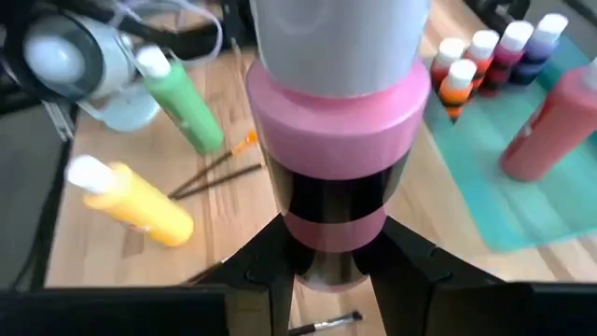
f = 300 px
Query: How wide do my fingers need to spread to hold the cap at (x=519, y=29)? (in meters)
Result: 0.03 meters
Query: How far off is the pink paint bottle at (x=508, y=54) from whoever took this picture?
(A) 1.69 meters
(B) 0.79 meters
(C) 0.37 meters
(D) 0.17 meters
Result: (C) 0.37 meters
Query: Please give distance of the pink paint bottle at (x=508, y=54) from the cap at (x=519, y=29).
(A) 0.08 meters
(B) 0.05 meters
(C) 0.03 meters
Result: (C) 0.03 meters
